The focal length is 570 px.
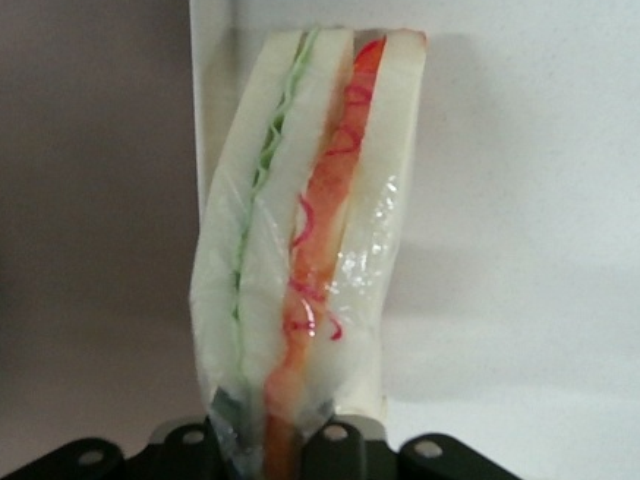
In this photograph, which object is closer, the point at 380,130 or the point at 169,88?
the point at 380,130

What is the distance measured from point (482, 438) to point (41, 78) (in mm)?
229

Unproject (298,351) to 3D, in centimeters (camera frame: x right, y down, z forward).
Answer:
(-0.4, 2.3, 11.8)

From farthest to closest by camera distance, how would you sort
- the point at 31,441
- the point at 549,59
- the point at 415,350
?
the point at 31,441, the point at 415,350, the point at 549,59

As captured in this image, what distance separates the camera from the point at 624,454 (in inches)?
9.21

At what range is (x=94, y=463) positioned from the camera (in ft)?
0.34

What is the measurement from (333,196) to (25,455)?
11.38 inches

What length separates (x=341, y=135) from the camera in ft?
0.43

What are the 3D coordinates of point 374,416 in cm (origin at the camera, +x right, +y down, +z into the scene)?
(1.3, 4.3, 14.0)

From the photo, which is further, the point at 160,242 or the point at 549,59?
the point at 160,242

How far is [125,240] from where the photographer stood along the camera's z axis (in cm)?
23.9

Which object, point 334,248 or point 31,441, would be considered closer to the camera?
point 334,248

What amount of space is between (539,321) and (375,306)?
0.378ft

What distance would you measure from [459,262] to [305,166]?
3.95 inches

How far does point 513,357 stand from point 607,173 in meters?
0.08

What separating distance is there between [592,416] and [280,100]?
184 mm

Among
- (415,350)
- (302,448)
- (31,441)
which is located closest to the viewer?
(302,448)

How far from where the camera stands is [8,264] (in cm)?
25.9

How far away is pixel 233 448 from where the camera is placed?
0.12 meters

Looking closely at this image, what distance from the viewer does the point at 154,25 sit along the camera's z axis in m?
0.19

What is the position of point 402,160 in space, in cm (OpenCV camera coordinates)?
(1.9, -1.8, 12.9)

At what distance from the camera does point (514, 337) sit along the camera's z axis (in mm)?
218

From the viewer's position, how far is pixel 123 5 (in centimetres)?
19.1
